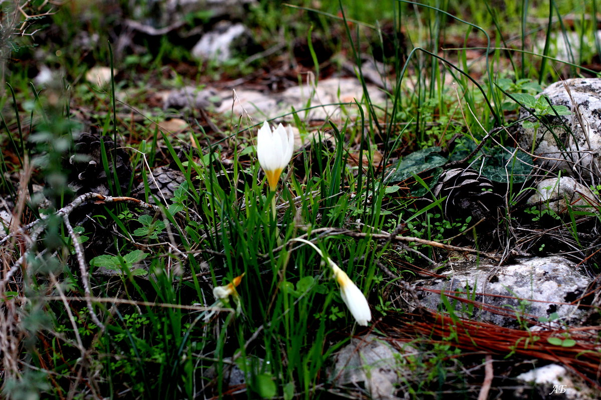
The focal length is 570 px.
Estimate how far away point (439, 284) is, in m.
0.496
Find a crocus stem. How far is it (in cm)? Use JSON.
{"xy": [274, 217], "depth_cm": 46.4}
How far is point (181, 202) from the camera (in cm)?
53.0
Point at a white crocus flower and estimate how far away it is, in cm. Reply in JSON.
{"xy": [346, 289], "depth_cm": 42.6}
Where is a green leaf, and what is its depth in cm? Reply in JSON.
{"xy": [417, 163], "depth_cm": 61.0}
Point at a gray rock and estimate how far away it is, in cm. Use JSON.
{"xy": [511, 289], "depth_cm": 47.4}
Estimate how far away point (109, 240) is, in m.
0.550
